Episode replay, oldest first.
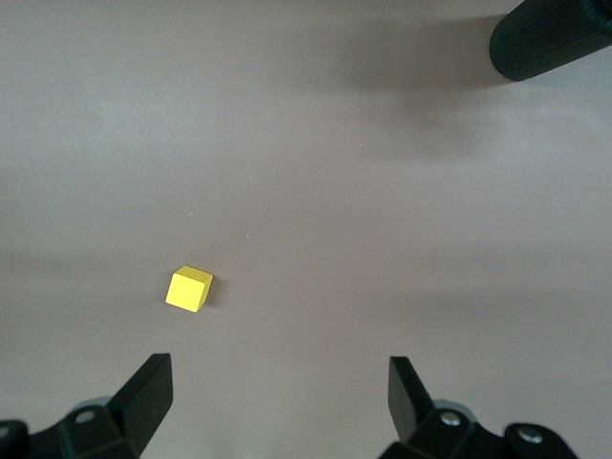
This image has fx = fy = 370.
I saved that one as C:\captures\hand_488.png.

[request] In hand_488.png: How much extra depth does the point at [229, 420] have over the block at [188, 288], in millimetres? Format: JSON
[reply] {"value_mm": 94}
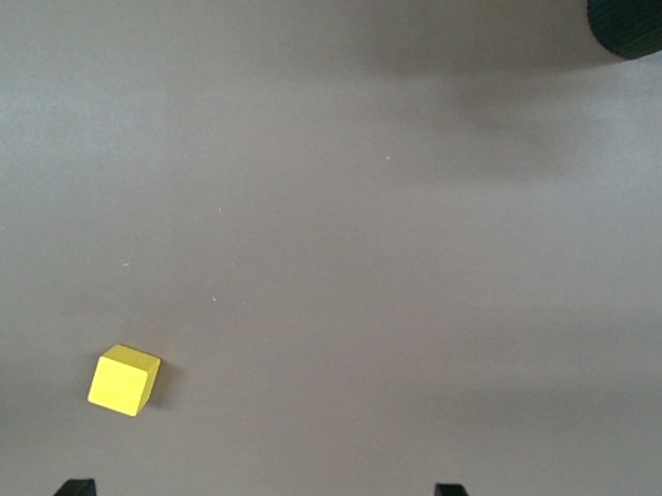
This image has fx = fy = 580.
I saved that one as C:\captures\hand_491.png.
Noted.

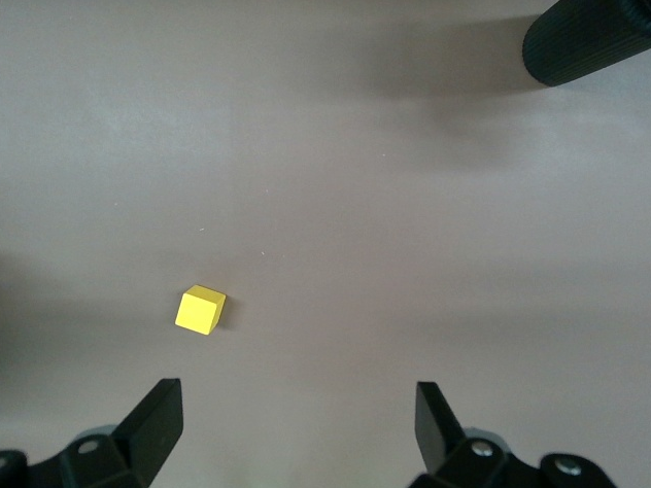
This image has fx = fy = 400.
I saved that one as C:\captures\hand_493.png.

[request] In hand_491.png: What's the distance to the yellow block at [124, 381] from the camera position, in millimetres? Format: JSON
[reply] {"value_mm": 539}
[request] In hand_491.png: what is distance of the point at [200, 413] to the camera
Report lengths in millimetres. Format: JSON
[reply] {"value_mm": 596}
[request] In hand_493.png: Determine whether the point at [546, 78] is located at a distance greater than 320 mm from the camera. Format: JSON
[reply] {"value": true}
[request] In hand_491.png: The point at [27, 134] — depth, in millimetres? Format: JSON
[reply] {"value_mm": 562}
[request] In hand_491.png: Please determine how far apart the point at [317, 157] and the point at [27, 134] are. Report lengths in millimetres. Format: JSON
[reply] {"value_mm": 288}
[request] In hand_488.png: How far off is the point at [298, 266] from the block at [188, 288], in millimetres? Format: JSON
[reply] {"value_mm": 172}
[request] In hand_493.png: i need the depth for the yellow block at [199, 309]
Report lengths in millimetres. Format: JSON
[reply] {"value_mm": 555}
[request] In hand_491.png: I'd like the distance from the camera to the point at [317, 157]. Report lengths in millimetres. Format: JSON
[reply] {"value_mm": 572}
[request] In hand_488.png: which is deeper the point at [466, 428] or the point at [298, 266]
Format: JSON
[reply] {"value": "point at [298, 266]"}
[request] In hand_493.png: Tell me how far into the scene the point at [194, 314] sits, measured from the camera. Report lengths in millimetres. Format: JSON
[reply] {"value_mm": 556}
